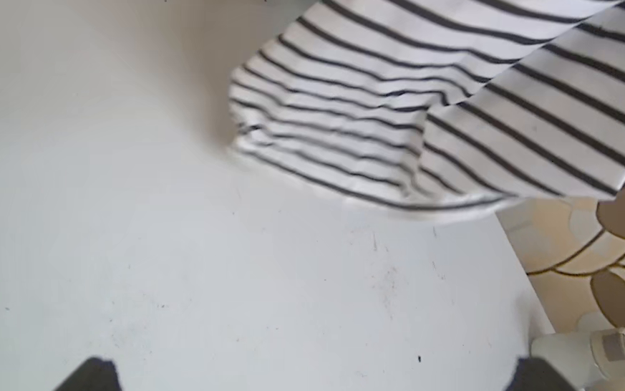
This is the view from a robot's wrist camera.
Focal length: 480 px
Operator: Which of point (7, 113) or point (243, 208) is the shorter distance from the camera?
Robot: Point (7, 113)
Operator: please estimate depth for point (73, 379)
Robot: 9.0 cm
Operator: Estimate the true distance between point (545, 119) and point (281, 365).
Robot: 27.2 cm
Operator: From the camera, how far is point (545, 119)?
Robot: 27.9 cm
